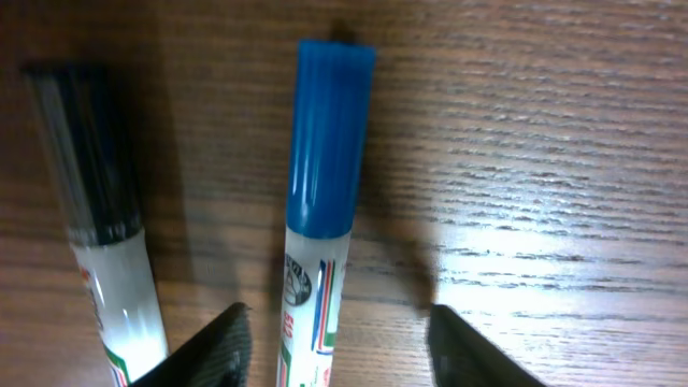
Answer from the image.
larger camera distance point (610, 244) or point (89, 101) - Point (610, 244).
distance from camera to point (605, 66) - 2.9 inches.
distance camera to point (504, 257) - 3.7 inches.
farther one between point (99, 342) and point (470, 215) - Point (99, 342).
